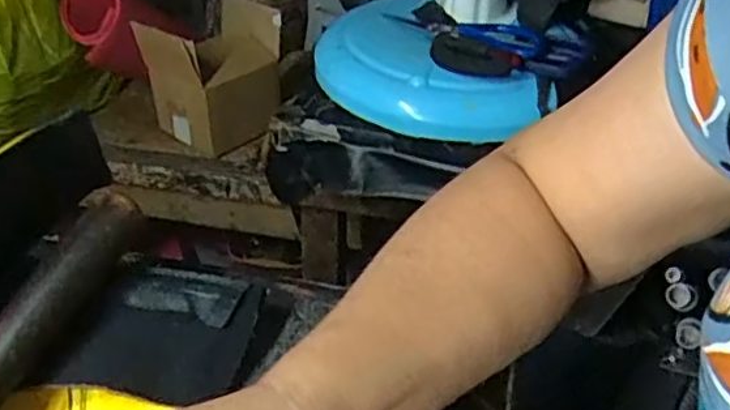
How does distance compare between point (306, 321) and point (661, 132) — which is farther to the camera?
point (306, 321)

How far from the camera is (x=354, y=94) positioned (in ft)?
2.330

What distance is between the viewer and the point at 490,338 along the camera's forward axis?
1.031 ft

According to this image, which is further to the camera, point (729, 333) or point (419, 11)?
point (419, 11)

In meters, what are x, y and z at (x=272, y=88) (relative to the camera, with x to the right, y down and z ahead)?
(-0.127, -0.160, 0.995)

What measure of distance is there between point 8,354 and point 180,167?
0.704m

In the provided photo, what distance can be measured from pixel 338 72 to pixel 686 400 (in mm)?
463

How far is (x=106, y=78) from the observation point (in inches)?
41.52

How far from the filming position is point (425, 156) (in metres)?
0.686

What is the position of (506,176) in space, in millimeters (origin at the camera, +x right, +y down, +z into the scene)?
(69, -14, 357)

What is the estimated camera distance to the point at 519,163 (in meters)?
0.366

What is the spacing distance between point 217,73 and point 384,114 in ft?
1.042

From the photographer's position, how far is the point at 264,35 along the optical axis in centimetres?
103.7

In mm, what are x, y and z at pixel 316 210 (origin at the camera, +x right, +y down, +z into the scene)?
(-51, 6, 764)

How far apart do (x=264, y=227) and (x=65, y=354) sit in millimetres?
683

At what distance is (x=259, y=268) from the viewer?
110.2 cm

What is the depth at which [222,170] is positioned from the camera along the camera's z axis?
3.224 feet

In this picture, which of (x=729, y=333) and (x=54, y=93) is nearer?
(x=729, y=333)

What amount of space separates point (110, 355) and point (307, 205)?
43.5 cm

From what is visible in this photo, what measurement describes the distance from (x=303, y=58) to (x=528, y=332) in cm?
108.3

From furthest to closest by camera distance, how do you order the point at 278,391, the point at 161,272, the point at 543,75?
1. the point at 543,75
2. the point at 161,272
3. the point at 278,391

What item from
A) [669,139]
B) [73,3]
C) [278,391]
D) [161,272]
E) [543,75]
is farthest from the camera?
[73,3]

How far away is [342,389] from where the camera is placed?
0.263 metres
